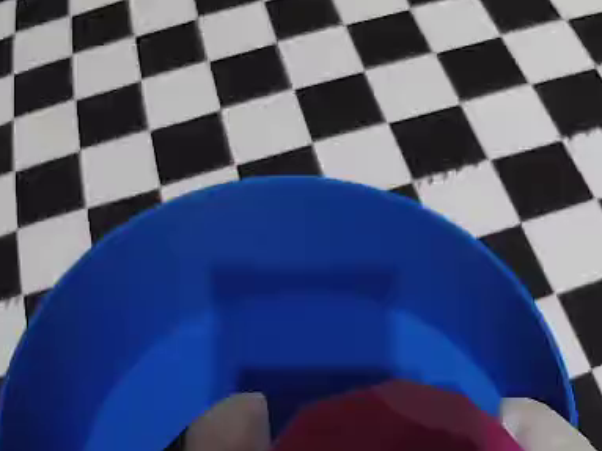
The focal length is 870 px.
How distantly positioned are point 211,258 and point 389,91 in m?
0.077

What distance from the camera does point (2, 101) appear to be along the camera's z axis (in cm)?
25.1

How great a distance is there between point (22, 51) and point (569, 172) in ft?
0.576

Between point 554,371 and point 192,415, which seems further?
point 192,415

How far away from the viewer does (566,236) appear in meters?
0.200

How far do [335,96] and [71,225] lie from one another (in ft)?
0.261

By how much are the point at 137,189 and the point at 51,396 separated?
0.245 ft

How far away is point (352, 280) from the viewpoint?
19.0 cm

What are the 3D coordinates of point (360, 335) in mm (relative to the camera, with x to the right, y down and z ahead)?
(13, 25, 192)

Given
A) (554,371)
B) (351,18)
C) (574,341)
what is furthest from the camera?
(351,18)

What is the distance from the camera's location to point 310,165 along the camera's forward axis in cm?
22.1

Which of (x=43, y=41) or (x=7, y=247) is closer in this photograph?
(x=7, y=247)

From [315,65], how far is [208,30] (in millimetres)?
39

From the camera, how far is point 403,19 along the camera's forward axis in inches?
9.73

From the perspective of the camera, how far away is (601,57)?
0.230 m

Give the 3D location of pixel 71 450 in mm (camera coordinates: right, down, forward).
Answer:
(-51, 47, 175)

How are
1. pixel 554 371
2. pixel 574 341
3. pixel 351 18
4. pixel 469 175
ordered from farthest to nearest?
pixel 351 18 → pixel 469 175 → pixel 574 341 → pixel 554 371

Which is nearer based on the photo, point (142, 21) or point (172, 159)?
point (172, 159)

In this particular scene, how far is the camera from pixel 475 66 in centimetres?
23.3

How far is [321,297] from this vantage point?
19.7 cm

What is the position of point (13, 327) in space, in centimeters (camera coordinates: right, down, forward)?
(-7.4, 2.4, 20.4)

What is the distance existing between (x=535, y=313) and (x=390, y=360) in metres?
0.052

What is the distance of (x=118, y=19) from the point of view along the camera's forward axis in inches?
10.40
